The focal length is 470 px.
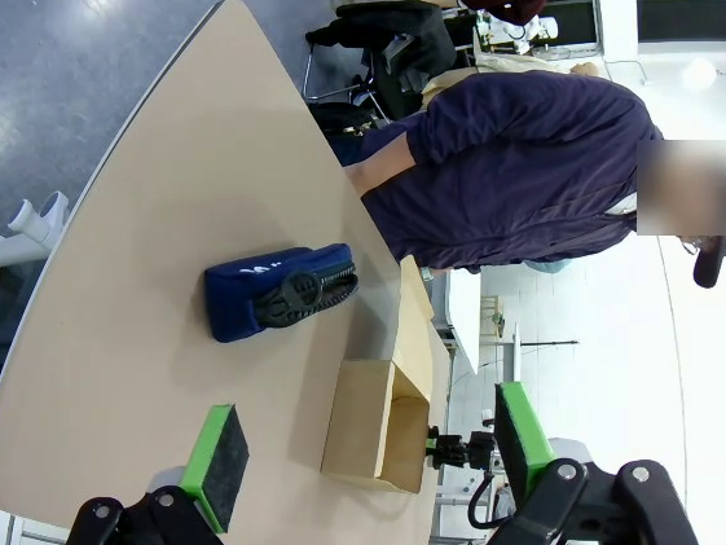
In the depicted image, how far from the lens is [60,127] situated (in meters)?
1.037

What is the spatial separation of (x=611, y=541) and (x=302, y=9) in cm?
266.8

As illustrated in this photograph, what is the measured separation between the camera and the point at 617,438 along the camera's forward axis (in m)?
3.707

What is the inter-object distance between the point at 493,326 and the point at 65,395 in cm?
443.2

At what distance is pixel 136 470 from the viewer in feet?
1.149

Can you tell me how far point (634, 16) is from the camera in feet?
12.569

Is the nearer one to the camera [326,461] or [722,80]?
[326,461]

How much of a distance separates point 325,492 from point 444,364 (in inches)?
29.01

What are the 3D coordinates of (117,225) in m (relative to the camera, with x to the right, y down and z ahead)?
(-0.205, -0.039, 0.354)

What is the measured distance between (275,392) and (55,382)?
11.96 inches

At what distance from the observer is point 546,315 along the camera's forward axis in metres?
4.685

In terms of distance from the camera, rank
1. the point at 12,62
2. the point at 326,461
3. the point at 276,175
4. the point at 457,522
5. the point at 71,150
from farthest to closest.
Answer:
the point at 457,522 → the point at 71,150 → the point at 12,62 → the point at 326,461 → the point at 276,175

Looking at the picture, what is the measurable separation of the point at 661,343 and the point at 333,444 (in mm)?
4515

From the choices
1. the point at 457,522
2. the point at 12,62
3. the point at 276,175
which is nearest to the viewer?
the point at 276,175

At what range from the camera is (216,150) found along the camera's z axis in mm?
478

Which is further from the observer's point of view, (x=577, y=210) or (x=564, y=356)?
(x=564, y=356)

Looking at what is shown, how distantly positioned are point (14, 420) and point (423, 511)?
107.6 centimetres

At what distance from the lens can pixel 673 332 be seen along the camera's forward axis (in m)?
3.978

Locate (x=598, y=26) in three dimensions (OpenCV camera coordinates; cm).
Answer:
(254.3, -264.8, 412.2)

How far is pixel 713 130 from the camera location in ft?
12.229

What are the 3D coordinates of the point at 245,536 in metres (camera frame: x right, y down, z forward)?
(-0.137, 0.307, 0.474)

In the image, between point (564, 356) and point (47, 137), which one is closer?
point (47, 137)

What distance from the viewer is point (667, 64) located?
433.3 centimetres
